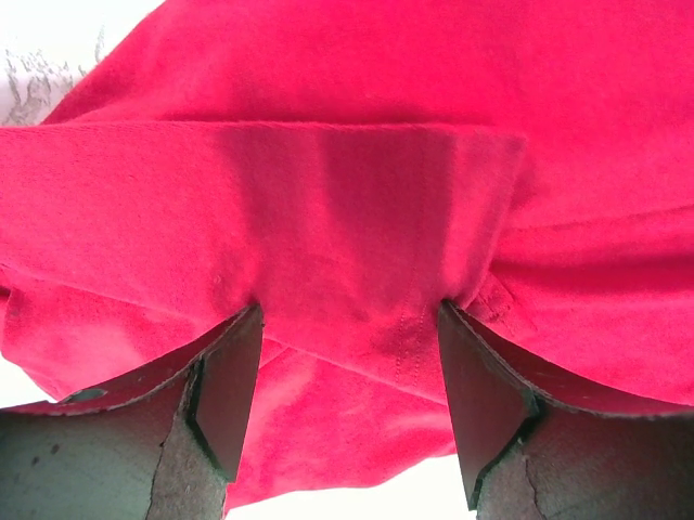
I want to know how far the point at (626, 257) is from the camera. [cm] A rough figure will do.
13
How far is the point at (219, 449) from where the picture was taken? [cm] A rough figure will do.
10
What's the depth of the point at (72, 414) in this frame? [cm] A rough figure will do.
5
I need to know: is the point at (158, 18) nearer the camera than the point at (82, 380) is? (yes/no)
yes
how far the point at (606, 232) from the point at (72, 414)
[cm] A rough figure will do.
14
